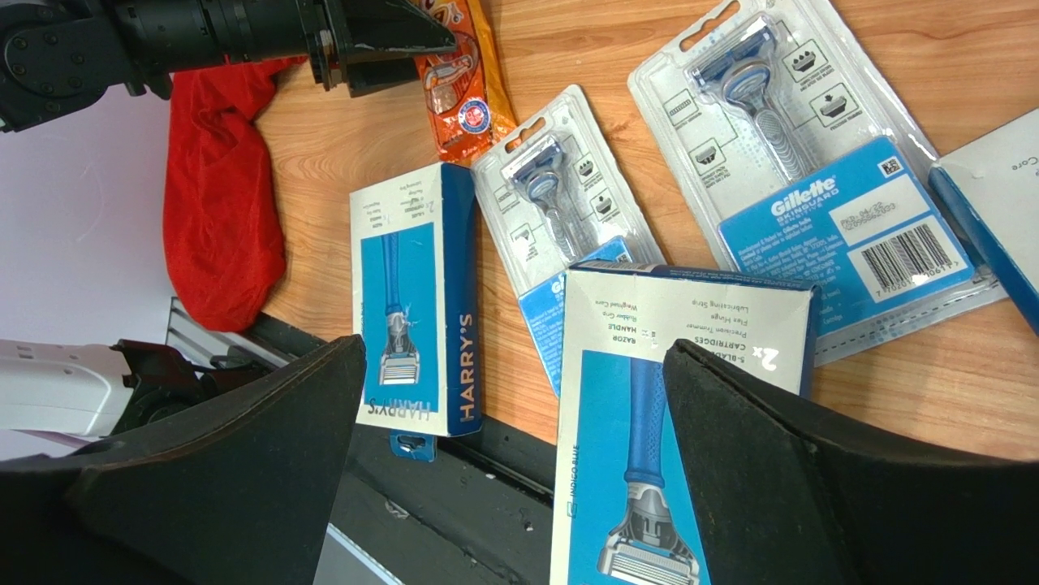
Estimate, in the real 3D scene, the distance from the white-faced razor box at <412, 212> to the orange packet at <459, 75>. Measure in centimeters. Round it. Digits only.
11
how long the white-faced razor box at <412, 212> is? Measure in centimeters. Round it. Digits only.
19
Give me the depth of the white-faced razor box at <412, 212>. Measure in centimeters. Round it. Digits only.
38
